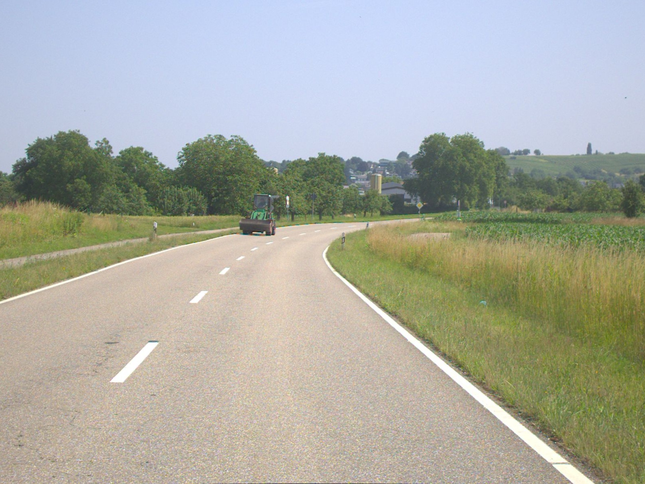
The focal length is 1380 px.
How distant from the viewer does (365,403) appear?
11.4 m

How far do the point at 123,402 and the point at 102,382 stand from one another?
4.61 ft

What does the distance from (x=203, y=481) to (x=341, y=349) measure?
8.30 m

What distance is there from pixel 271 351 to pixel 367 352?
44.1 inches

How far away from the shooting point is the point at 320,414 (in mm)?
10783

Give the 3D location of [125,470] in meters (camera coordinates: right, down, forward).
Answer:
(-1.19, 1.36, 8.29)

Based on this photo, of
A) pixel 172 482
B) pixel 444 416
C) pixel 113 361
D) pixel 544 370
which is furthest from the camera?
pixel 113 361

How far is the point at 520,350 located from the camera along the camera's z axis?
1489cm

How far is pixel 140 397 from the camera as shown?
1154 centimetres

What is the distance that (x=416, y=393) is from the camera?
12.2m

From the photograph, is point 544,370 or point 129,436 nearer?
point 129,436

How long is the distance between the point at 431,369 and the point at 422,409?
3068 millimetres

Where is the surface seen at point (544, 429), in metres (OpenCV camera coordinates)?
(1.64, 1.37, 10.20)

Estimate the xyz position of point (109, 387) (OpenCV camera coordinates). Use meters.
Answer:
(-1.88, 1.28, 12.19)

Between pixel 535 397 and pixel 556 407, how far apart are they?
696 millimetres

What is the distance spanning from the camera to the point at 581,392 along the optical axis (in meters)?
11.5

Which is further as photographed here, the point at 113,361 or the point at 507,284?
the point at 507,284

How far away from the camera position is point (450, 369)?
14.3 meters

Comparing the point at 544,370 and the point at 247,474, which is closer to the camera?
the point at 247,474

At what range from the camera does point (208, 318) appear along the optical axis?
20.5 meters

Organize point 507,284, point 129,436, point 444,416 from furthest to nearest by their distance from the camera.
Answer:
point 507,284 → point 444,416 → point 129,436

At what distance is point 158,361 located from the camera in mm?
14485

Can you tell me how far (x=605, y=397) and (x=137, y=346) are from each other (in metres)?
6.71
